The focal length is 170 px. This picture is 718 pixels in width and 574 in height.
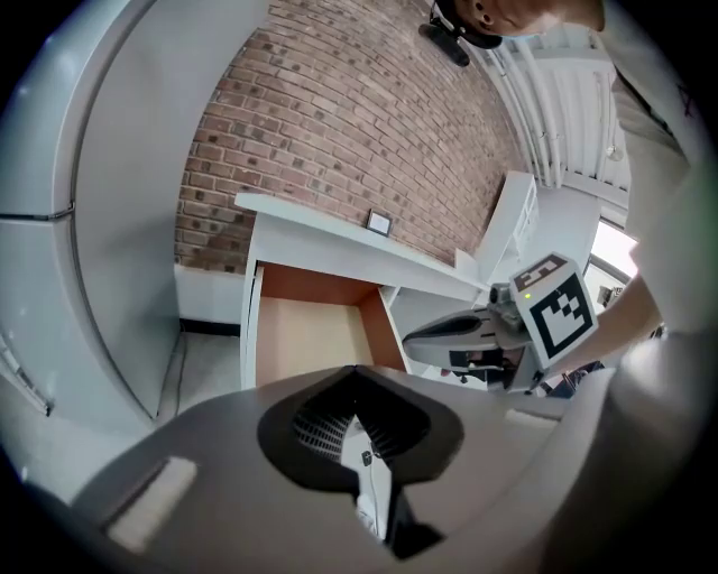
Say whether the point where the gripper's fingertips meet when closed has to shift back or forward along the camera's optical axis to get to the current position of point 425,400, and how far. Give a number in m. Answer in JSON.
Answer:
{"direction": "back", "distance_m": 0.047}

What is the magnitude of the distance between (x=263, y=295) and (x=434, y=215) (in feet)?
3.807

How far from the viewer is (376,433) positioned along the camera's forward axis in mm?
81

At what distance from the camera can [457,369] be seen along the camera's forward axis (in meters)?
0.141

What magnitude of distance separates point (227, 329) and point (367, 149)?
1.135m

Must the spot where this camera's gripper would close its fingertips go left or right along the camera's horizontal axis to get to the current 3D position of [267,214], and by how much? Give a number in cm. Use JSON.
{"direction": "left", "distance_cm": 12.9}

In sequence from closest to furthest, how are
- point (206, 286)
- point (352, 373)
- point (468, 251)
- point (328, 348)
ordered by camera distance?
point (352, 373) < point (328, 348) < point (206, 286) < point (468, 251)

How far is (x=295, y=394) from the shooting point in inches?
2.80

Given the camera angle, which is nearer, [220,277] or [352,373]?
[352,373]

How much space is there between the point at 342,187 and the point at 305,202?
0.188m

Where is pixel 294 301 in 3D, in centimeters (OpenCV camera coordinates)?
(-14.4, 4.0, 39.1)

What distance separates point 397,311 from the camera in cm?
105.8

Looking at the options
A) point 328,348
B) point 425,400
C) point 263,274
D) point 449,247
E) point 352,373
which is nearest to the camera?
point 425,400

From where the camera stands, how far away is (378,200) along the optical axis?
2.760ft

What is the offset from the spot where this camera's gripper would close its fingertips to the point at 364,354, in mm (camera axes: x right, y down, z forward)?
(15, 121, 287)

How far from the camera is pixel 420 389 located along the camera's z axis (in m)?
0.073

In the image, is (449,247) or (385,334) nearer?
(385,334)

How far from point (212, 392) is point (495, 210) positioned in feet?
8.506

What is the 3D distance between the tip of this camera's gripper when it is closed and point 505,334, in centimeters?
12.5

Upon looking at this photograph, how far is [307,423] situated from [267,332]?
0.295 m

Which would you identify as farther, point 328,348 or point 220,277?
point 220,277

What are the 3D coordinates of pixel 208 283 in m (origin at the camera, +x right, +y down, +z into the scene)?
(-0.662, -0.005, 0.624)

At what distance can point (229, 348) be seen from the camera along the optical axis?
0.712 metres

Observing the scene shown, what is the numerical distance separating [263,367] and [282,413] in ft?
0.891

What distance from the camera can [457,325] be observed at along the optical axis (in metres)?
0.185

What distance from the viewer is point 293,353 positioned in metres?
0.315

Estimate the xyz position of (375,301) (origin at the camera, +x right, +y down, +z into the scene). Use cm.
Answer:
(5.2, 4.3, 42.7)
